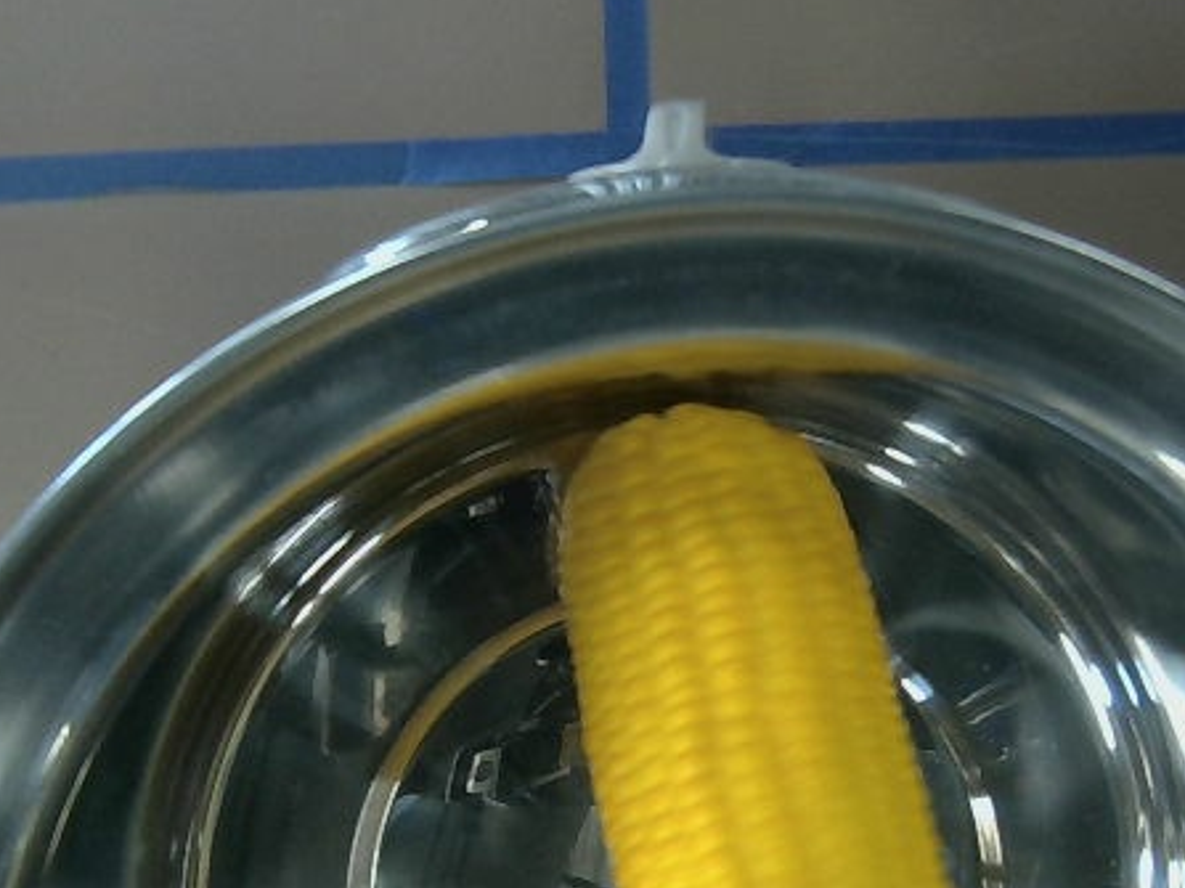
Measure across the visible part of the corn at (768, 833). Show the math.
Physical size ≈ 5.0 cm
Opposite edges: (616, 866), (927, 799)
Size in the image = sqrt((927 - 616)^2 + (866 - 799)^2) = 318 px
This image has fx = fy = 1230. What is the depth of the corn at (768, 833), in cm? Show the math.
Distance from the camera = focal length * physical size / size in the image = 1230 * 5.0 / 318 = 19.3 cm
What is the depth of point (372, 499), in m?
0.195
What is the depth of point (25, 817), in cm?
15.7
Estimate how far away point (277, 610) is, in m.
0.203
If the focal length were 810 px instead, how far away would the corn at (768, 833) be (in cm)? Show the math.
Distance from the camera = focal length * physical size / size in the image = 810 * 5.0 / 318 = 12.7 cm
